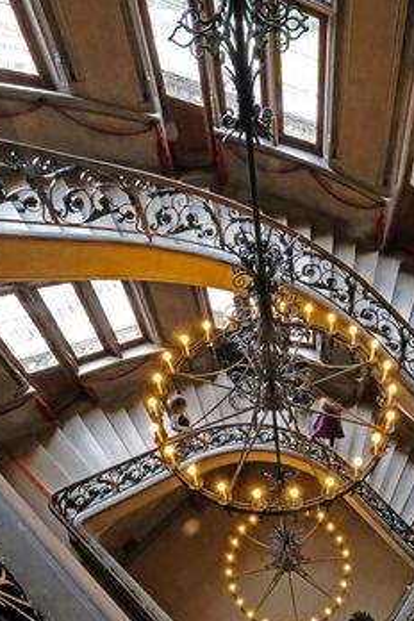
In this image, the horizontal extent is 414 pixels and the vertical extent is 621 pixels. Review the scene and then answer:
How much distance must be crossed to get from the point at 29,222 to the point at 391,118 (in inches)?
184

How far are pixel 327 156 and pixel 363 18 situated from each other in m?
1.85

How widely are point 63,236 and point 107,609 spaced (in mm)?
3995

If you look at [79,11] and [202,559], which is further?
[202,559]

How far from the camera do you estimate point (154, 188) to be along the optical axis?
6.82 m

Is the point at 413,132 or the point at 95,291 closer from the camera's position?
the point at 413,132

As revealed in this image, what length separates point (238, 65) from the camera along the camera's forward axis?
97.4 inches

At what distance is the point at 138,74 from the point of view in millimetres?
8158

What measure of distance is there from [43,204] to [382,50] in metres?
4.29

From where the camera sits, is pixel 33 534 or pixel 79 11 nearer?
pixel 33 534

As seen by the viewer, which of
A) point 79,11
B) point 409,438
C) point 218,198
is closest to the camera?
point 218,198

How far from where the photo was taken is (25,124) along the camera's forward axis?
26.2 ft

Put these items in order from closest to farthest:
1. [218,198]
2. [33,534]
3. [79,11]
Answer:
[33,534] → [218,198] → [79,11]

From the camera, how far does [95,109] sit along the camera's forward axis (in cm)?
816

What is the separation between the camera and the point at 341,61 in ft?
24.4

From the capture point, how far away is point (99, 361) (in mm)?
9371

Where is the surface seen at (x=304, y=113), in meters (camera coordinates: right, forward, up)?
(1.38, 8.41, 2.63)

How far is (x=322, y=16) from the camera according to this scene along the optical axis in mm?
7270

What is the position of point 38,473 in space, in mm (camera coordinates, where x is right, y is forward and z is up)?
(-2163, 7678, -2158)

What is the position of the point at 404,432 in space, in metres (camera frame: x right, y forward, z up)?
(3.19, 8.93, -1.98)

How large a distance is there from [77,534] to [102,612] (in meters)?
3.37

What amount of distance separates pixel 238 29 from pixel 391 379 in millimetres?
2275

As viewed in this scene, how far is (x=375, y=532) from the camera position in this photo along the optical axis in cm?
842
